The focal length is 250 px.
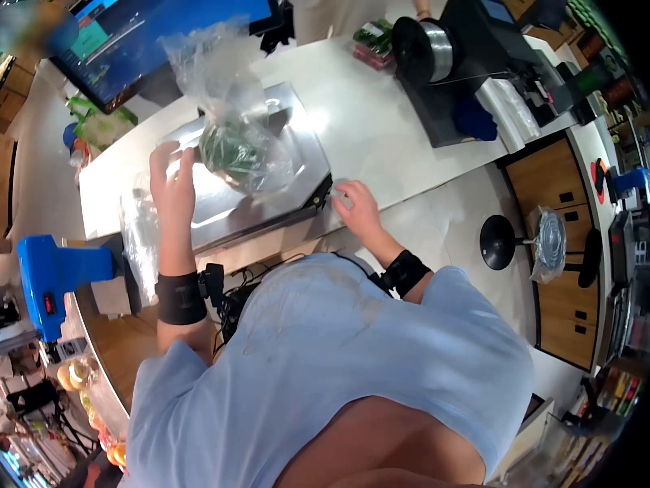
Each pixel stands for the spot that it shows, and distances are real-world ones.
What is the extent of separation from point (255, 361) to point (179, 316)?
0.165 m

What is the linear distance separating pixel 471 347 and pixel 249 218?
1.398 ft

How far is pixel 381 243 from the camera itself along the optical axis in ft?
1.585

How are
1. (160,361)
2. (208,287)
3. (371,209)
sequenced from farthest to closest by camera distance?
(371,209), (208,287), (160,361)

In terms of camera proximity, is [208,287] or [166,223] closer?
[166,223]

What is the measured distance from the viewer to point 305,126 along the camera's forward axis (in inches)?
27.28

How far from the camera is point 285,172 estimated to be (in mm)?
396

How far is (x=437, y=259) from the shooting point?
1.466 m

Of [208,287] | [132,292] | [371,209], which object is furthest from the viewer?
[132,292]

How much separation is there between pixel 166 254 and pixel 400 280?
406 millimetres

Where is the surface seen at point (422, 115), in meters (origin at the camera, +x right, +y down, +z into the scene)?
(0.290, -0.361, 0.613)

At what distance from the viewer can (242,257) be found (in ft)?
1.974

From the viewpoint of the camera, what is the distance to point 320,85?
0.686 metres

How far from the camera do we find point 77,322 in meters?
0.486

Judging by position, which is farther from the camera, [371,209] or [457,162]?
[457,162]

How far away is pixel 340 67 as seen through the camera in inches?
26.35

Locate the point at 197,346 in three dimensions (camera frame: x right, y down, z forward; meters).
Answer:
(-0.201, 0.169, 0.341)

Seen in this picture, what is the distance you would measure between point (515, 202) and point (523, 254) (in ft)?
1.294

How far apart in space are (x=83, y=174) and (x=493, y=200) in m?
2.291

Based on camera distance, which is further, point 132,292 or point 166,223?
point 132,292

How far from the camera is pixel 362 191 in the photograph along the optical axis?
491 mm

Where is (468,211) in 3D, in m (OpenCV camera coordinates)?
(0.954, -0.201, 1.445)

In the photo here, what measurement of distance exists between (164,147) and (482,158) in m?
0.835
